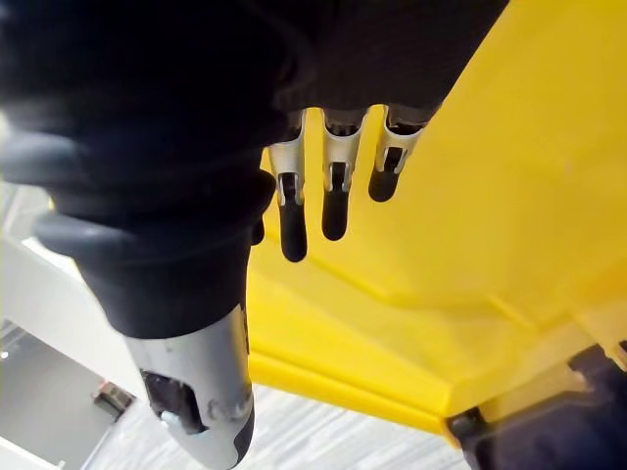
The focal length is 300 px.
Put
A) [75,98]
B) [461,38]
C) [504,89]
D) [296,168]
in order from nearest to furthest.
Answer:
[75,98]
[461,38]
[296,168]
[504,89]

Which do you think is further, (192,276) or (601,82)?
(601,82)

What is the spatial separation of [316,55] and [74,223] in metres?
0.050

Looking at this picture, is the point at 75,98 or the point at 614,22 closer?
the point at 75,98

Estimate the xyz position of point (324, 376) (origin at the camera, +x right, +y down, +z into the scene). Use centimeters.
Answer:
(1.4, 10.2, 22.8)

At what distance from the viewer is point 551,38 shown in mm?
153

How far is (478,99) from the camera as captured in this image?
0.176 m

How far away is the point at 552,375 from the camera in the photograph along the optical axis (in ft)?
0.726

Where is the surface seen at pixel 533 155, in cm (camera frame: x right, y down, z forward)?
(14.9, -5.8, 19.5)

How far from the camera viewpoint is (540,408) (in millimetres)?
218

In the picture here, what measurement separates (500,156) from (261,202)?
0.648 ft

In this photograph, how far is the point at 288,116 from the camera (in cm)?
6.9

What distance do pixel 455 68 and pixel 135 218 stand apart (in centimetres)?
7.4

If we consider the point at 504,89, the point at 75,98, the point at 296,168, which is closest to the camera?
the point at 75,98

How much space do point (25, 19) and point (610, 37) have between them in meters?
0.240

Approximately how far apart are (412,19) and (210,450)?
9.8cm

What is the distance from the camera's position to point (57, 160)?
3.9 cm

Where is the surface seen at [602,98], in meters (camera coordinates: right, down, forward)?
(0.175, -0.086, 0.172)

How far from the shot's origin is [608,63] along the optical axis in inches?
6.31

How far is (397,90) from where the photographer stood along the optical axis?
7.2 cm

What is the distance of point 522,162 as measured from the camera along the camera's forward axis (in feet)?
0.643

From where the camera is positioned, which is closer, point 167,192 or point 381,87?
point 167,192
